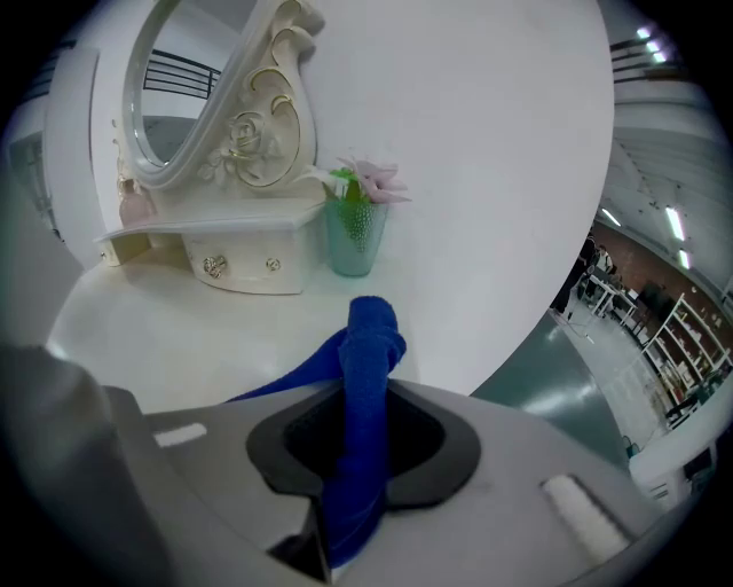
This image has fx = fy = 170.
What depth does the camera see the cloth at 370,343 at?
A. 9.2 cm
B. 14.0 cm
A
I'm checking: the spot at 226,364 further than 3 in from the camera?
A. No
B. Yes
B
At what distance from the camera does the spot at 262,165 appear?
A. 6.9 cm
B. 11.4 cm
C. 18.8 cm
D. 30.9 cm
C
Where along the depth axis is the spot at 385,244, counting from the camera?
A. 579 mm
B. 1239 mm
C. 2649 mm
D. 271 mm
D
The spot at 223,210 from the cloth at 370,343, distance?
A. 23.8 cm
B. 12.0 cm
A
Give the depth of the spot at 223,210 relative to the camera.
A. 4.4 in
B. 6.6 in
B
